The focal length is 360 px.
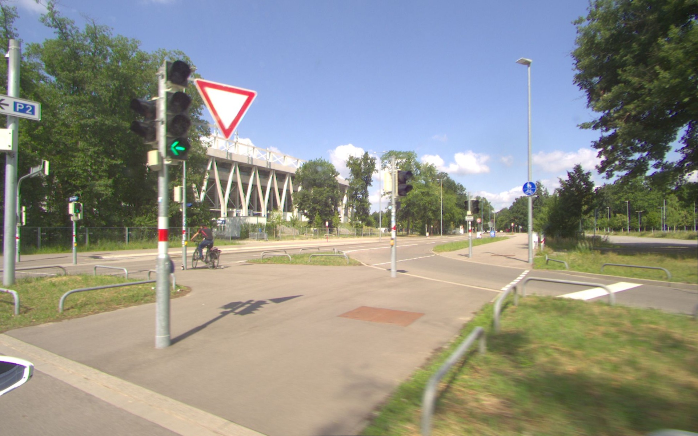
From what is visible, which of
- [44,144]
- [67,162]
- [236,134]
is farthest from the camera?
[67,162]

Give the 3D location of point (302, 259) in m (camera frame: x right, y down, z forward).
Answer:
(-2.18, 1.58, 16.51)

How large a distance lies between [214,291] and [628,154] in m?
17.3

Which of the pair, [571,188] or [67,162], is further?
[67,162]

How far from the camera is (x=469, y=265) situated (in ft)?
50.6

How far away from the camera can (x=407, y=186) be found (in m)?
10.4

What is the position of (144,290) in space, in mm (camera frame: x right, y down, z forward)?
(-4581, 1426, 7980)

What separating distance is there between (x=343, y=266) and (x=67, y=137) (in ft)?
143

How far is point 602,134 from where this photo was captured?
71.3 feet

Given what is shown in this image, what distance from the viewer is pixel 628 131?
593 inches

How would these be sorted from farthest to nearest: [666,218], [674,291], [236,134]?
[666,218], [674,291], [236,134]

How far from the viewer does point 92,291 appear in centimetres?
795

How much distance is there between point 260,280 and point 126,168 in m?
39.0

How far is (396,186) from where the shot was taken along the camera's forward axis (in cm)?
1041

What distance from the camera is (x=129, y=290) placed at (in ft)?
25.8

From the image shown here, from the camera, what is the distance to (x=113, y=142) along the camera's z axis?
37.3 meters

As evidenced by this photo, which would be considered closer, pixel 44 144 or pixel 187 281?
pixel 187 281

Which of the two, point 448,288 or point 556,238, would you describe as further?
point 556,238

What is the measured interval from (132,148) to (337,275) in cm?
4001

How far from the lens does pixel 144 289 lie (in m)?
8.16

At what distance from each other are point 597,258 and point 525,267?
3346 mm

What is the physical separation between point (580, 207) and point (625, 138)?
15832 mm

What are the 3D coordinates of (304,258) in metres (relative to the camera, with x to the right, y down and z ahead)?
(-2.12, 1.57, 16.95)
